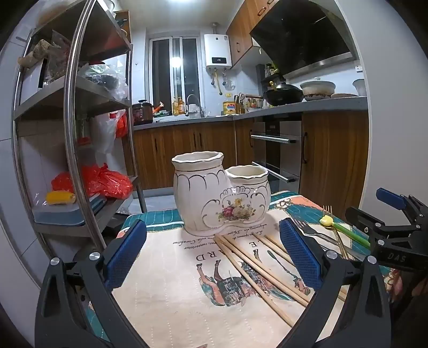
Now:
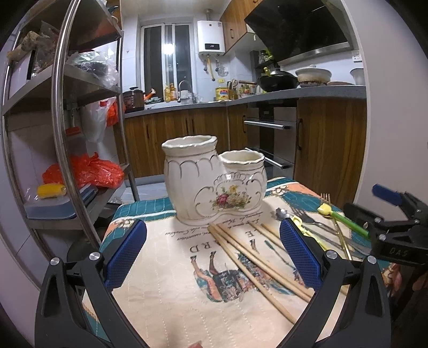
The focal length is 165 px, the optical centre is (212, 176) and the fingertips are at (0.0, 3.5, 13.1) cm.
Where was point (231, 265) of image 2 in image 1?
[235, 272]
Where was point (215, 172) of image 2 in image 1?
[221, 186]
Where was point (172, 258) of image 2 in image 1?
[179, 265]
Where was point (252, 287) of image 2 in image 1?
[253, 293]
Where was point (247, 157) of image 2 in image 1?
[252, 171]
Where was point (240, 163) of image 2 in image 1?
[245, 177]
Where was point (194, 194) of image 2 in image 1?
[201, 206]
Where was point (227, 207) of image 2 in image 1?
[232, 219]
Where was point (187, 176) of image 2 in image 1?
[195, 189]
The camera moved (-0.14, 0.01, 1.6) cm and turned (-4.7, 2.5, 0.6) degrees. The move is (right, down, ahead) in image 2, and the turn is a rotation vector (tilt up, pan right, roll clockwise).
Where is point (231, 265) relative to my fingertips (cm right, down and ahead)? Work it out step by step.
In image 1: (235, 272)
Lens distortion: too large to triangulate
Estimated depth ~ 18.0 cm
Right of the camera ~ 2.4 cm
Down from the camera ~ 10.9 cm
Offset = (right, down, depth) - fingertips = (2.4, 10.9, 18.0) - (0.0, 3.5, 13.1) = (2.4, 7.4, 4.9) cm
Between the fingers? no
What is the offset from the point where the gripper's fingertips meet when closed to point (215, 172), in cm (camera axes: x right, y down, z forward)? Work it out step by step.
In image 1: (221, 186)
Lens distortion: small
With the camera's turn undone = (221, 186) rotated by (4.7, -2.5, -0.6) degrees = (214, 172)
Shift in x = 214 - 215 = -1 px, too small to triangulate
Estimated depth ~ 23.7 cm
Right of the camera = (x - centre x) * depth / focal length = (215 - 212) * 23.7 / 165 = 0.4 cm
Down from the camera = (y - centre y) * depth / focal length = (172 - 176) * 23.7 / 165 = -0.6 cm
Offset = (right, down, depth) - fingertips = (0.4, -0.6, 23.7) - (0.0, 3.5, 13.1) = (0.4, -4.1, 10.6) cm
Between the fingers? no
